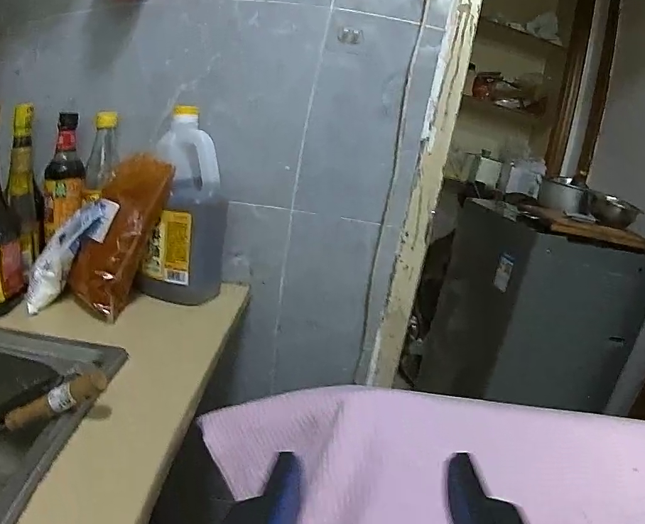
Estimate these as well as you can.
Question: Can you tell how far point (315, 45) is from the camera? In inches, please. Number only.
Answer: 21.8

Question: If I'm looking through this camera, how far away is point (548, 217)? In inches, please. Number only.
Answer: 42.2

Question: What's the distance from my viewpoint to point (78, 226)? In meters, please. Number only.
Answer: 0.496

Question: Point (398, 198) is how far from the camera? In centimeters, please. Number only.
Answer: 61.4

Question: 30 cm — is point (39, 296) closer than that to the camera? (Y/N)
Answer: N.

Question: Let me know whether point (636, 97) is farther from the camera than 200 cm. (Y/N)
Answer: N.

